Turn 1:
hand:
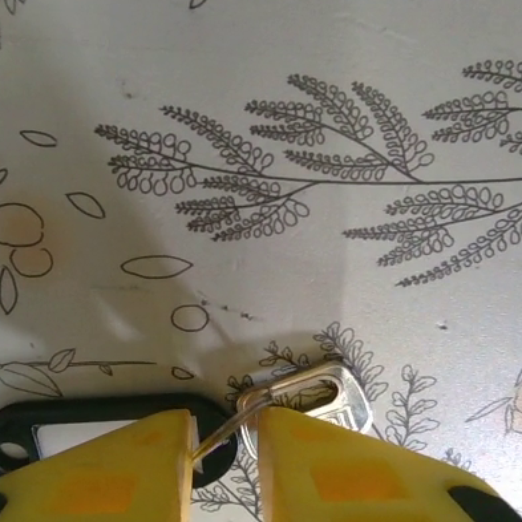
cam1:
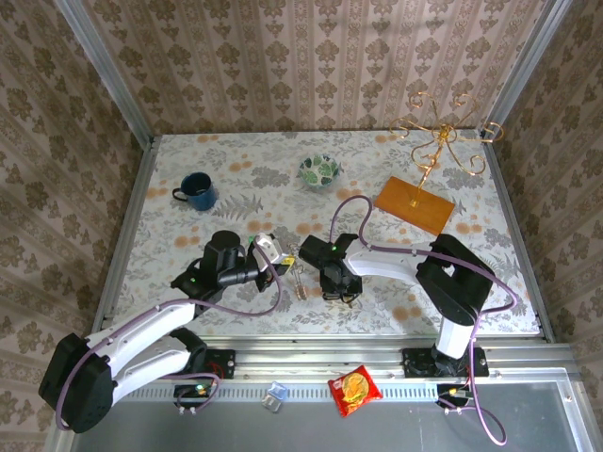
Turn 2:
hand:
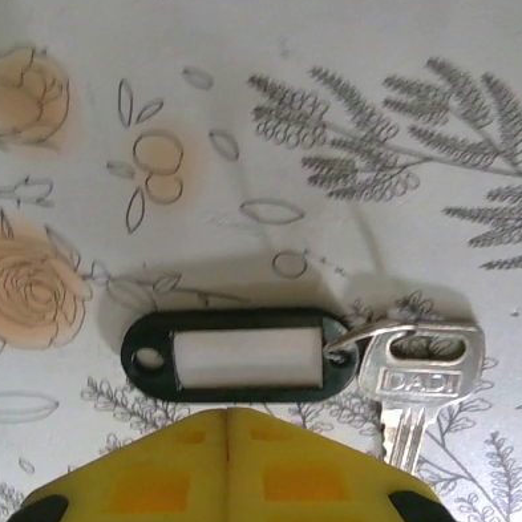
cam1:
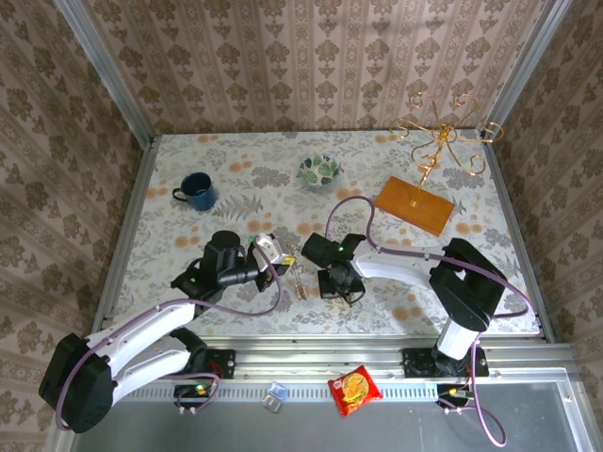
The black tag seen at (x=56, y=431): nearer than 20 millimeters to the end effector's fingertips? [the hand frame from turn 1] no
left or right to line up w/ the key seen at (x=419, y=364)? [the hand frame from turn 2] right
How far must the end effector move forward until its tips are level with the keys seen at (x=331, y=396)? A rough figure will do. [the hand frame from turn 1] 5 millimeters
